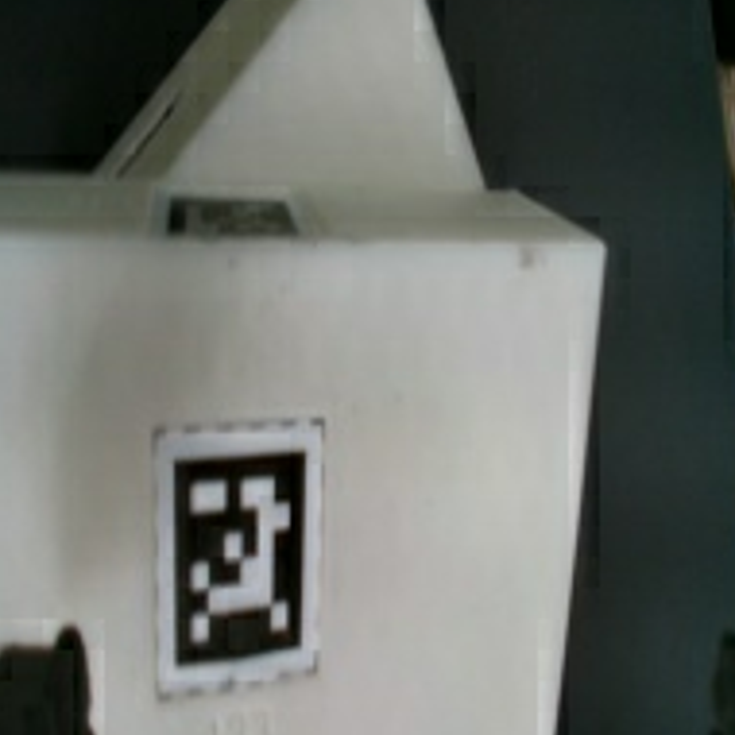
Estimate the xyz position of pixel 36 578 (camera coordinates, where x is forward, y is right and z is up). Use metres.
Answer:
(0.086, -0.047, -0.017)

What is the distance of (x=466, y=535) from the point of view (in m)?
0.103

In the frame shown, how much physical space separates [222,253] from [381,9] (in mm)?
47

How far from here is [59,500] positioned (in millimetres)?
85

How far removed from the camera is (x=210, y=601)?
0.305 ft

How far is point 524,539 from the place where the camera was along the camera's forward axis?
106 millimetres

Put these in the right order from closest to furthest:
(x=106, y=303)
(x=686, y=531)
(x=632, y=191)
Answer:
(x=106, y=303), (x=632, y=191), (x=686, y=531)

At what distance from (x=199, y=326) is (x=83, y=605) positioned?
0.029m

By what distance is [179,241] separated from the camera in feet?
0.272

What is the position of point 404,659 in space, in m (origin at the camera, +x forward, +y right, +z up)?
(0.104, 0.006, -0.028)

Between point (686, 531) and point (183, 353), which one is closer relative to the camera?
point (183, 353)

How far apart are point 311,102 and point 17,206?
0.050m

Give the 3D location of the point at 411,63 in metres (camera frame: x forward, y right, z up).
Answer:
(0.117, 0.008, 0.033)

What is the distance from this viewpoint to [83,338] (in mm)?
82

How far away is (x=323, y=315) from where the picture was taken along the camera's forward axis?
0.296ft

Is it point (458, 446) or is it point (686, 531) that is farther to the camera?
point (686, 531)

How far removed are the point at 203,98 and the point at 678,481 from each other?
0.313 m

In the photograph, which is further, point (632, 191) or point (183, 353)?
point (632, 191)

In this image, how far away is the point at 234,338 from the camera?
8.7 centimetres

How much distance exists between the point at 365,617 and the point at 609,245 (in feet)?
0.795

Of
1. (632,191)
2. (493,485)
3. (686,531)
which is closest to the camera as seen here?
(493,485)

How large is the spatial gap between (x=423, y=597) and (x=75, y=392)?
0.057 metres

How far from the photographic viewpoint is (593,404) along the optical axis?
318 millimetres
